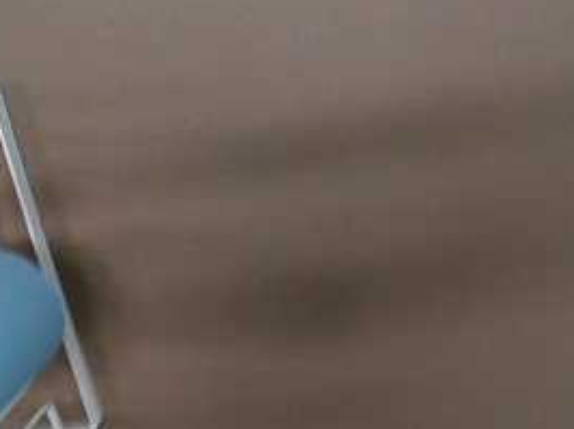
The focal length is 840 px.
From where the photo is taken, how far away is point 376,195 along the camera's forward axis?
0.472 metres

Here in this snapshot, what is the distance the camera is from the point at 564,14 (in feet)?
1.416

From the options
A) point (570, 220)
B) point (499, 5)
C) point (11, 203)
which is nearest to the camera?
point (499, 5)

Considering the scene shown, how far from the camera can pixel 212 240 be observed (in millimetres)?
490

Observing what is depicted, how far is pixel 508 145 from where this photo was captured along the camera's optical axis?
1.493 feet

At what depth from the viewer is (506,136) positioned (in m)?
0.454

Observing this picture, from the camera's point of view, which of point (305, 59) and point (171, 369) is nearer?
point (305, 59)

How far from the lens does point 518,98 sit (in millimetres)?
447

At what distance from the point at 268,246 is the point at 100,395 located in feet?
0.497

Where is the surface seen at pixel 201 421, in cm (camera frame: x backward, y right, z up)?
(-52.8, -5.4, -13.2)

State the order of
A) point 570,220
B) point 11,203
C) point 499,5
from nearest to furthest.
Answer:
point 499,5
point 570,220
point 11,203

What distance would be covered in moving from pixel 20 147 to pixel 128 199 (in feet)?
0.226

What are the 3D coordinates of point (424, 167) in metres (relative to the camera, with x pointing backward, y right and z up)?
(-0.464, 0.076, 0.026)

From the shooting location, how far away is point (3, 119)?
48.1cm

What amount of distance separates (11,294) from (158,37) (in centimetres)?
15.7

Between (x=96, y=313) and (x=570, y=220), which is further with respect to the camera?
(x=96, y=313)

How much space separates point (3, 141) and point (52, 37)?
69mm

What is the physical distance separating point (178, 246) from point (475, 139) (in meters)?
0.181

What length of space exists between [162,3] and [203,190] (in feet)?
0.347

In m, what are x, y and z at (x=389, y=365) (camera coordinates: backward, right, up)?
(-0.502, 0.062, -0.091)

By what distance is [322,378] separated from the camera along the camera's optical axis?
510 mm

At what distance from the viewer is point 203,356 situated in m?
0.514

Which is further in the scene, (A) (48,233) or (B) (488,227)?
(A) (48,233)
